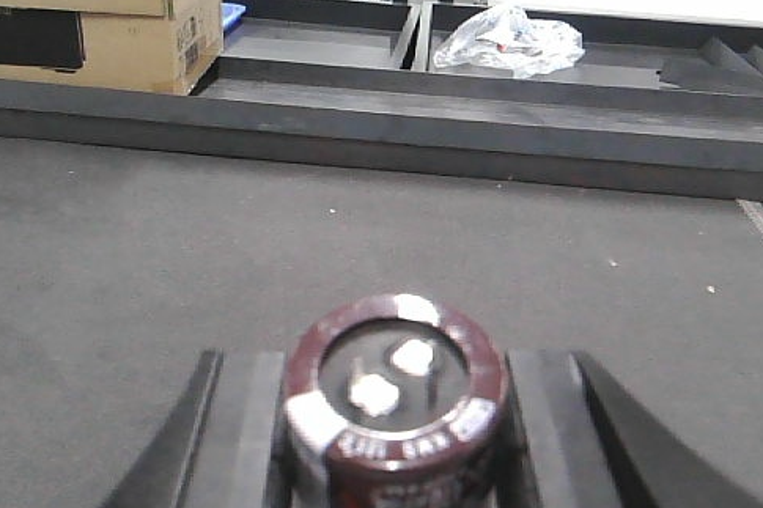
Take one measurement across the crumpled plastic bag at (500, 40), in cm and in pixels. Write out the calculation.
Real size ≈ 28.2 cm
Opposite edges: (450, 34), (584, 50)
Size in the image = sqrt((584 - 450)^2 + (50 - 34)^2) = 135 px
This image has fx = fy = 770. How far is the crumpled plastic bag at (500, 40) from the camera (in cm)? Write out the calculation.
Distance = focal length * real size / size in the image = 770 * 28.2 / 135 = 160.8 cm
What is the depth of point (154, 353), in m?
0.63
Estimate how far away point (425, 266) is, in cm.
76.7
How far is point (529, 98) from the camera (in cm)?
117.4
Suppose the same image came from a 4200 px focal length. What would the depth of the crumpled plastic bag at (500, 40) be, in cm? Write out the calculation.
Distance = focal length * real size / size in the image = 4200 * 28.2 / 135 = 877.3 cm
